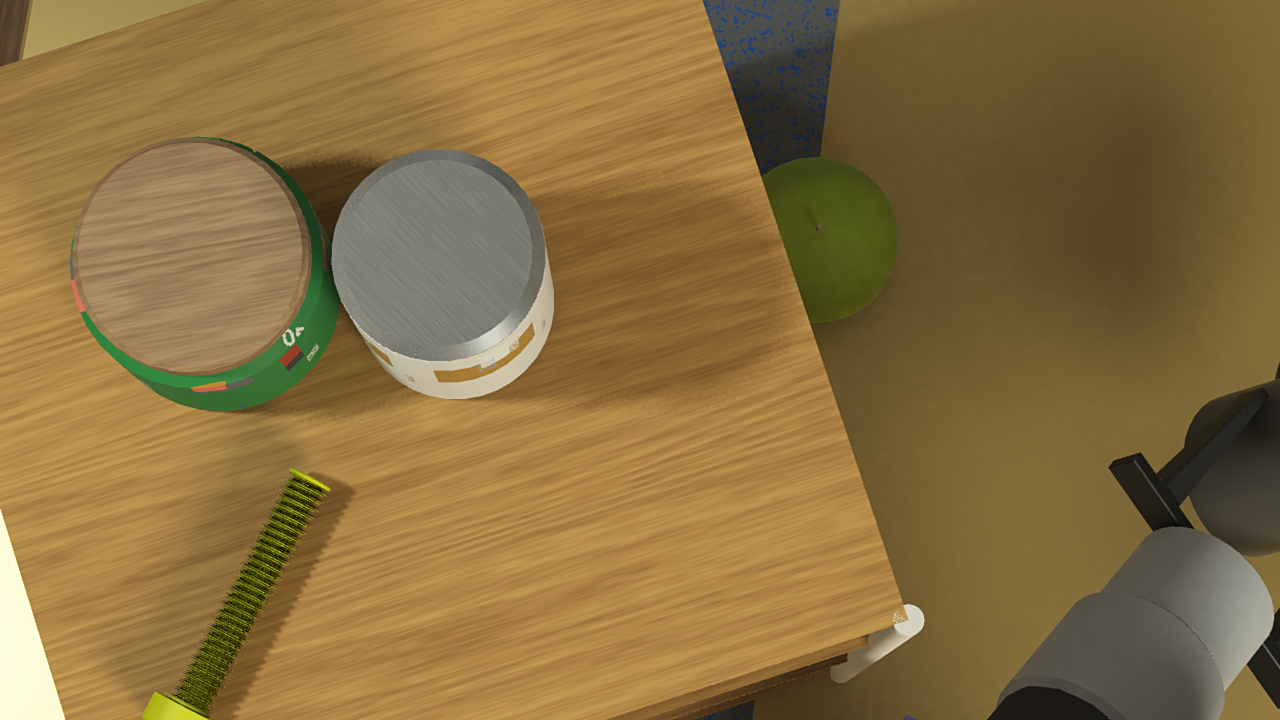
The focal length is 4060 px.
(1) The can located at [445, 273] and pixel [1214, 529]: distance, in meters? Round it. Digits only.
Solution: 0.6
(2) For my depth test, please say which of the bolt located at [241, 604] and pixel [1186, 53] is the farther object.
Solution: pixel [1186, 53]
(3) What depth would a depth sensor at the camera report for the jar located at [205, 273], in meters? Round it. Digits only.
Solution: 1.3
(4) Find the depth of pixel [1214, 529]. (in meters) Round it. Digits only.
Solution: 1.7
